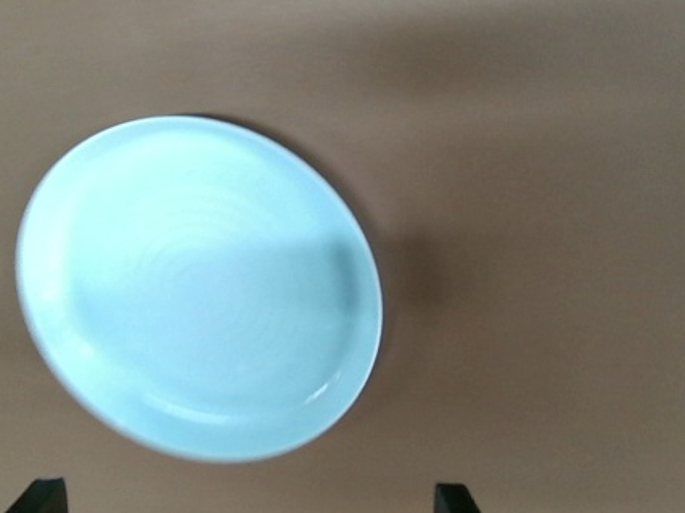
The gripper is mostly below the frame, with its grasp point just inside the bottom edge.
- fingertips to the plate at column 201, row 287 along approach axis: 0.165 m
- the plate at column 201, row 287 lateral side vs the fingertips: left
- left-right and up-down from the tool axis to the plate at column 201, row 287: left 0.038 m and up 0.033 m
